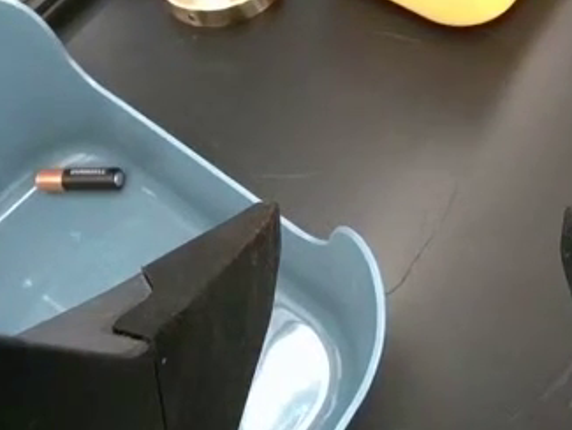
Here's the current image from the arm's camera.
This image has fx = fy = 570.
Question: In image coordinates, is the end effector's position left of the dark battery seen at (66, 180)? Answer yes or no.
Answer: No

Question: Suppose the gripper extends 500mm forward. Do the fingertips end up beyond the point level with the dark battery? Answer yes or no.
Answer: Yes

